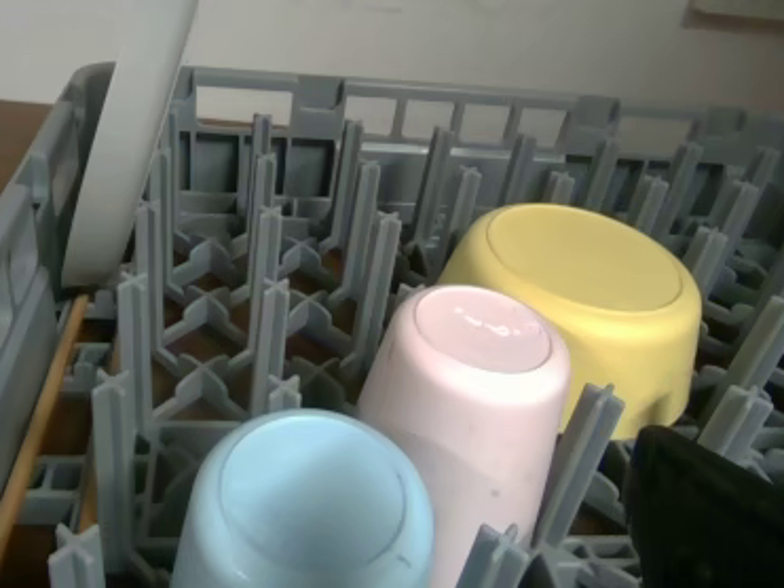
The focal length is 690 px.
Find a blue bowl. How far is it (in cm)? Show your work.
Pixel: (301, 493)
Endpoints: (191, 498), (427, 498)
Size in the image = 427 - 191 = 236 px
True size: about 5.7 cm
Depth = focal length * true size / size in the image = 690 * 5.7 / 236 = 16.7 cm
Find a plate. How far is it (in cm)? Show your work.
Pixel: (142, 81)
Endpoints: (106, 99), (163, 116)
Size in the image = sqrt((163 - 106)^2 + (116 - 99)^2) = 59 px
True size: about 2.3 cm
Depth = focal length * true size / size in the image = 690 * 2.3 / 59 = 26.9 cm
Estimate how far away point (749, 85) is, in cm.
62.4
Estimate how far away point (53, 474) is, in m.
0.265
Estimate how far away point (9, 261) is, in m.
0.272
